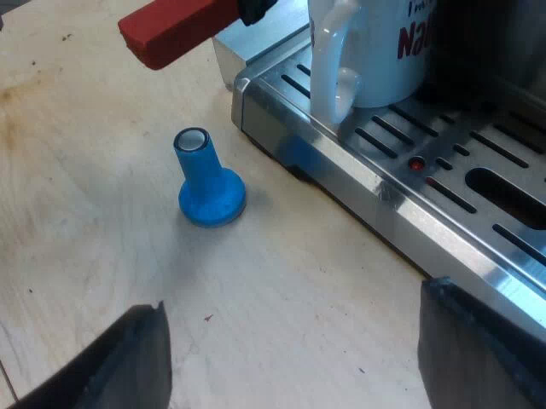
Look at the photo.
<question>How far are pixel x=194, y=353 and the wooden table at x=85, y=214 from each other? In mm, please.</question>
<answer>152 mm</answer>
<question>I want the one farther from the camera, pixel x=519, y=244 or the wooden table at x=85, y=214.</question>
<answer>the wooden table at x=85, y=214</answer>
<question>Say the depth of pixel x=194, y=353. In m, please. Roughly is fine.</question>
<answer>0.33 m</answer>
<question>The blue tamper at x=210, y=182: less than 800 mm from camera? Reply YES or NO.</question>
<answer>YES</answer>
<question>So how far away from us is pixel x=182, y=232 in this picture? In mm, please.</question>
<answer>388 mm</answer>
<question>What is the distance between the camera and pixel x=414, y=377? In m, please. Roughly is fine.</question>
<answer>0.31 m</answer>
